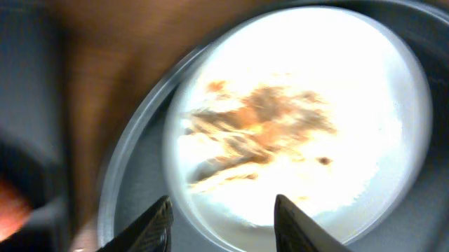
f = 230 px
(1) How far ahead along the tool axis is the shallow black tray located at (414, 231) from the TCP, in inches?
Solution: 3.3 in
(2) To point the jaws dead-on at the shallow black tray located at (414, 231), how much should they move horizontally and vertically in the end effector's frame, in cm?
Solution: 18.8 cm to the right, then 12.0 cm down
